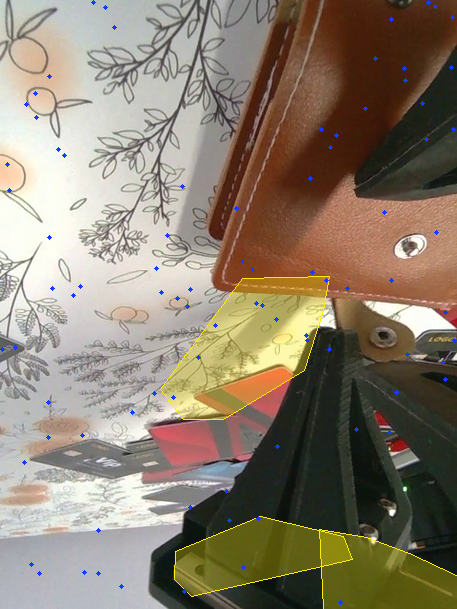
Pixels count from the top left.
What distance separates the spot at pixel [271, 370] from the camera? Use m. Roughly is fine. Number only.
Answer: 0.20
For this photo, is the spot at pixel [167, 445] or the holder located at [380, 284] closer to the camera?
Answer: holder located at [380, 284]
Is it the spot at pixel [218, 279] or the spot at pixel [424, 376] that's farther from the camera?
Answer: spot at pixel [218, 279]
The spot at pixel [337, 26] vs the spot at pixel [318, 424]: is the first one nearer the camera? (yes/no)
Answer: yes
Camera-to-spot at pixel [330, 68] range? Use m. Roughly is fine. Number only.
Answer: 0.07
